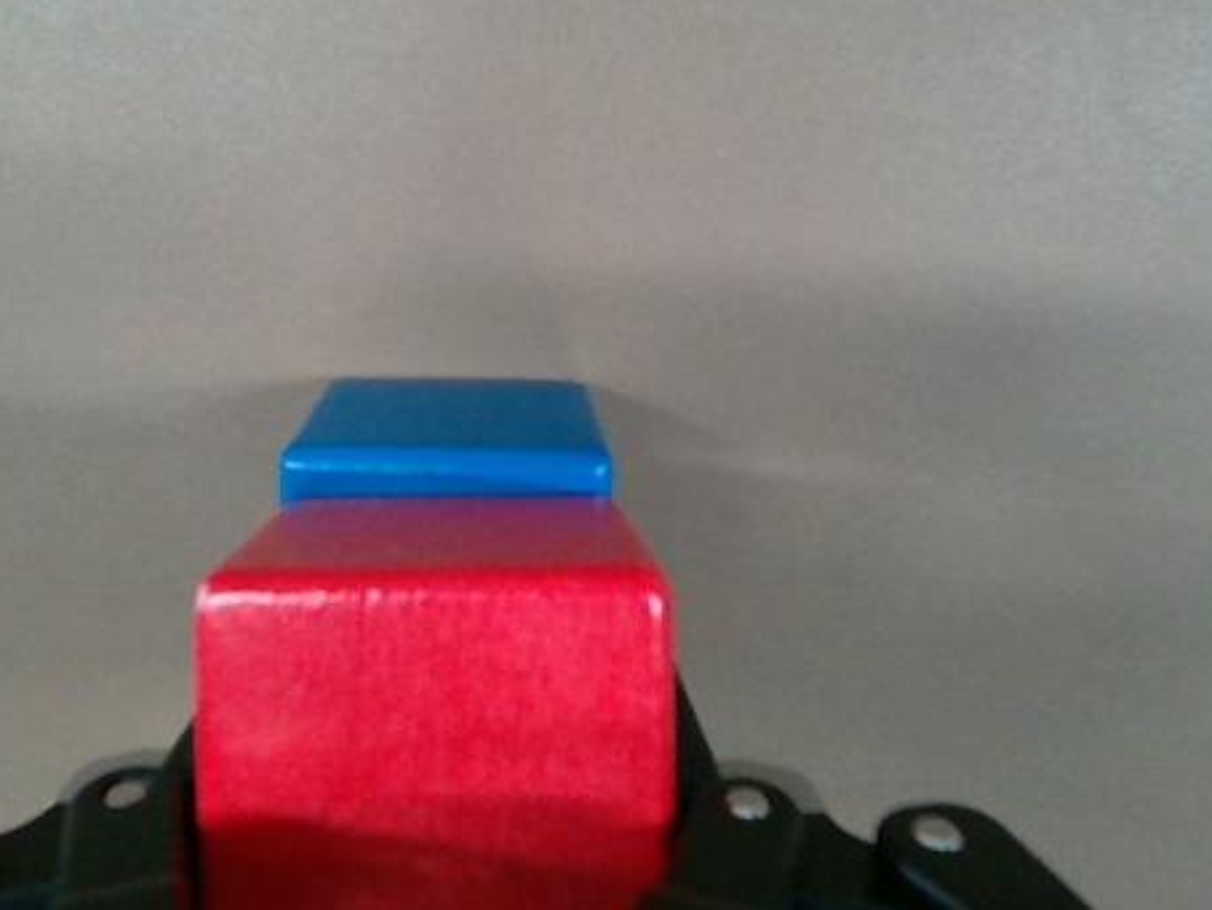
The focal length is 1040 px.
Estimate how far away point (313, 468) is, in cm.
14.8
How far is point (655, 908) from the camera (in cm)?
9.1
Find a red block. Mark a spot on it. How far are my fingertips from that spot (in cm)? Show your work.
Where the fingertips would meet: at (464, 708), depth ≈ 16.4 cm
Red block: at (433, 713), depth ≈ 11.2 cm
Forward = object depth − fingertip depth = 11.2 − 16.4 = -5.2 cm
Right of the fingertips ≈ 0.0 cm
Down from the fingertips ≈ -1.8 cm
Distance = √(forward² + right² + down²) = √((-5.2)² + 0.0² + (-1.8)²) = 5.5 cm
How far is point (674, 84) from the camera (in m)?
0.188
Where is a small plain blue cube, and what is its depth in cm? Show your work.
Position in the image: (385, 436)
Edge pixels: (293, 442), (603, 434)
Size in the image = √((603 − 293)² + (442 − 434)²) = 310 px
True size ≈ 4.8 cm
Distance from the camera = focal length × true size / size in the image = 1040 × 4.8 / 310 = 16.1 cm
